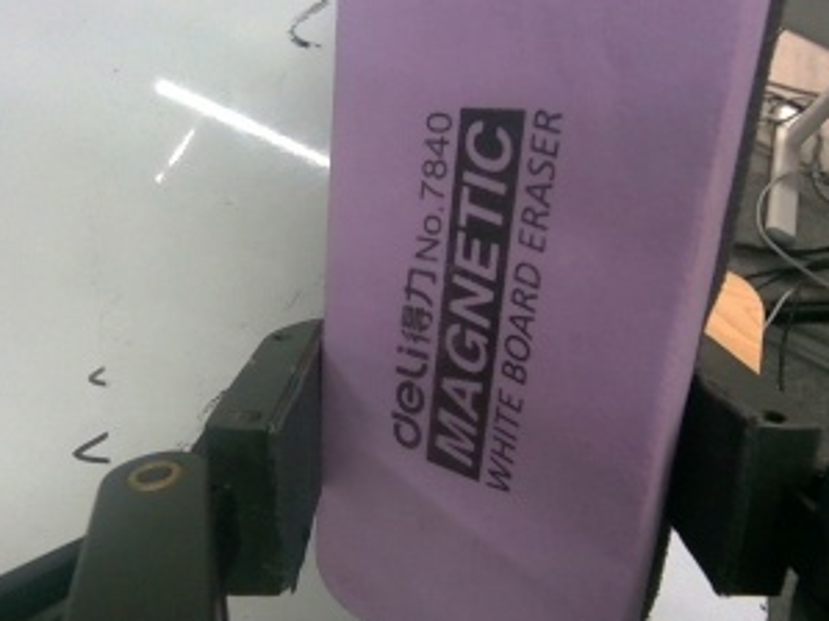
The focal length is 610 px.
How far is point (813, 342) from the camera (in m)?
1.33
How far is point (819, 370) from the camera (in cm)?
129.8
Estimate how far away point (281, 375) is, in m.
0.08
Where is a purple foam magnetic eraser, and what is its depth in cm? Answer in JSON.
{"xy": [542, 115], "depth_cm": 6.6}
